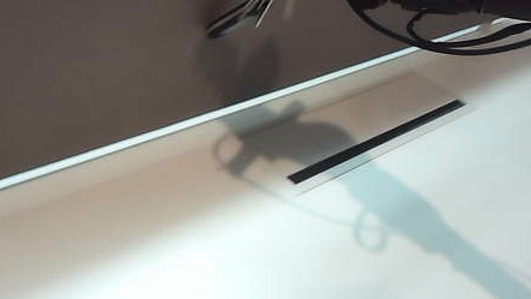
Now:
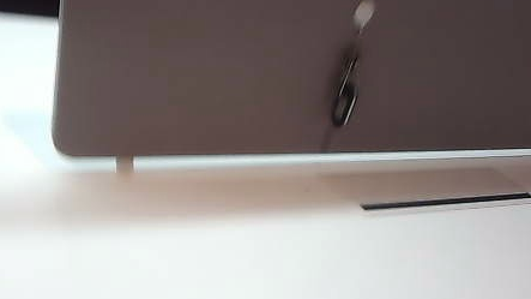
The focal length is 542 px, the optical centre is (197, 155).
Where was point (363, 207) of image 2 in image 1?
[291, 179]
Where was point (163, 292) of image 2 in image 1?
out of view
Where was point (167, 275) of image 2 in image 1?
out of view
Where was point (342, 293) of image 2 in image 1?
out of view
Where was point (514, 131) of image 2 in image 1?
[433, 21]
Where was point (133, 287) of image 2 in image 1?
out of view
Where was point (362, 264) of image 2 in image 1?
[315, 285]
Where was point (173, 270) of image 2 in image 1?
out of view
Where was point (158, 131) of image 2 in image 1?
out of view
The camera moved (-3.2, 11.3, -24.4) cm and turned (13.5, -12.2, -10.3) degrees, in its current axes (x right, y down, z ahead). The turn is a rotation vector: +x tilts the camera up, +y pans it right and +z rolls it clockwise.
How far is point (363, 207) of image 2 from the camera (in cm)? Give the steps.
Match in image 1: (291, 179)
Lens distortion: small
With the camera's turn undone = (291, 179) rotated by (-13.5, 12.2, 10.3) degrees = (405, 346)
Parallax in y = 346 − 207 = 139 px
Pixels from centre = 346 − 155 = 191 px
Depth = (focal length × move down − pixels from centre × move ahead) ÷ parallax = (542 × 11.3 − 191 × (-24.4)) ÷ 139 = (6124.6 − (-4660.4)) ÷ 139 = 10785 ÷ 139 = 77.6 cm
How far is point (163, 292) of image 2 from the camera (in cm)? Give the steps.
Match in image 1: out of view, so can't triangulate
Depth ≈ 54.3 cm
